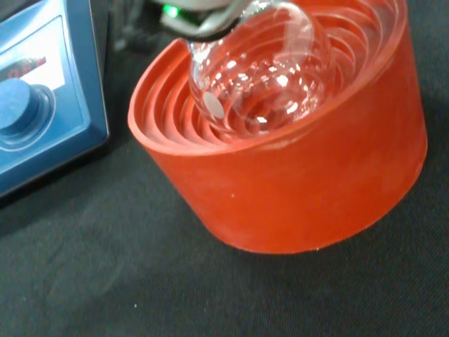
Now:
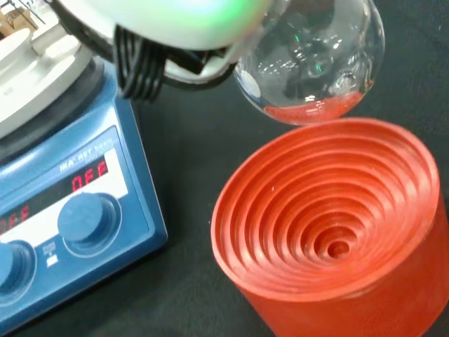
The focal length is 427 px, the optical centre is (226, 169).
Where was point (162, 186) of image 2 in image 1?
[116, 93]
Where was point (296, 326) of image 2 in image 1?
[215, 200]
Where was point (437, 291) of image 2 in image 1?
[393, 166]
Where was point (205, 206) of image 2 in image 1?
hidden
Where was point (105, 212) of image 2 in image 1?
[35, 101]
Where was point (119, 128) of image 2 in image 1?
[65, 18]
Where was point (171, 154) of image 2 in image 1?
[132, 62]
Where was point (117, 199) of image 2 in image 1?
[52, 91]
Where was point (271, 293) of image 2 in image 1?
[181, 150]
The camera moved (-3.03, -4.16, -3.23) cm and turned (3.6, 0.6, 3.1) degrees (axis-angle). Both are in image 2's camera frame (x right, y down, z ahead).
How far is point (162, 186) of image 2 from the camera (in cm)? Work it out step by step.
Match in image 1: (116, 93)
Lens distortion: small
Corrected for the turn = (116, 93) rotated by (-3.6, -0.6, -3.1) degrees = (109, 126)
Parallax in y = 126 − 186 = -60 px
Pixels from centre = 126 − 169 = -43 px
Depth = (focal length × move down − pixels from centre × move ahead) ÷ parallax = (427 × (-4.16) − (-43) × (-3.23)) ÷ (-60) = (-1776.32 − 138.89) ÷ (-60) = -1915.21 ÷ (-60) = 31.9 cm
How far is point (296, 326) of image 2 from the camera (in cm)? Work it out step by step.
Match in image 1: (215, 200)
Lens distortion: small
Corrected for the turn = (215, 200) rotated by (-3.6, -0.6, -3.1) degrees = (213, 228)
Parallax in y = 228 − 326 = -98 px
Pixels from centre = 228 − 169 = 59 px
Depth = (focal length × move down − pixels from centre × move ahead) ÷ parallax = (427 × (-4.16) − 59 × (-3.23)) ÷ (-98) = (-1776.32 − (-190.57)) ÷ (-98) = -1585.75 ÷ (-98) = 16.2 cm
